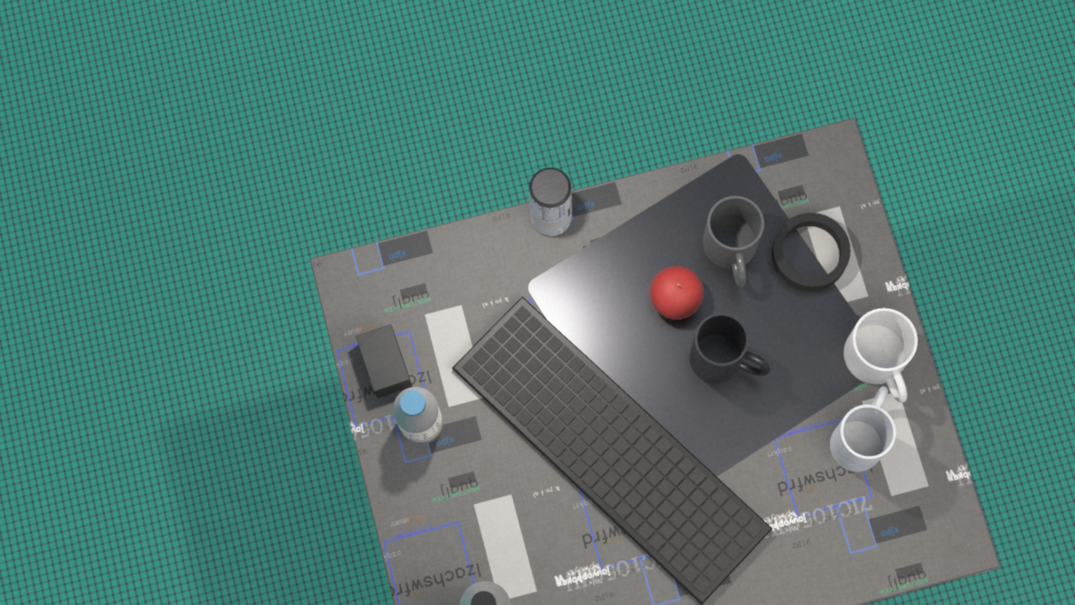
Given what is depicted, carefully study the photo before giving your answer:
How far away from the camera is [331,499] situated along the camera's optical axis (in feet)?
10.906

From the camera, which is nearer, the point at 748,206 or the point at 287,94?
the point at 748,206

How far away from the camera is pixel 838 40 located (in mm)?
3515

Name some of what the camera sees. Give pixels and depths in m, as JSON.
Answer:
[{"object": "mug", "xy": [733, 234], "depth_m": 2.466}]

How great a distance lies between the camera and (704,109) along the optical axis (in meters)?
3.487

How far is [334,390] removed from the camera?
132.73 inches

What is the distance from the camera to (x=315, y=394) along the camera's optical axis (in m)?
3.370

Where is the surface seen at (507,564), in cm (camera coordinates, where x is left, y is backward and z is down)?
(3.7, -237.2, 32.8)

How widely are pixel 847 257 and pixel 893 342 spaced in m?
0.124

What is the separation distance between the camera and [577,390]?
2.407 metres

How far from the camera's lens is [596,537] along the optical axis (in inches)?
93.63

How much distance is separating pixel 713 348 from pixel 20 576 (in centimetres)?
148.4

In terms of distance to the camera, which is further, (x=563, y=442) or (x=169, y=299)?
(x=169, y=299)

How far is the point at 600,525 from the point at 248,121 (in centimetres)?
141.3

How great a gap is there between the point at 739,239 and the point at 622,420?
0.287 metres

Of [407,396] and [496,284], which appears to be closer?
[407,396]

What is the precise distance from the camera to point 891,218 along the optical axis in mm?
3430

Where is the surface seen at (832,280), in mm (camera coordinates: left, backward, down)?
(-378, -2428, -28)
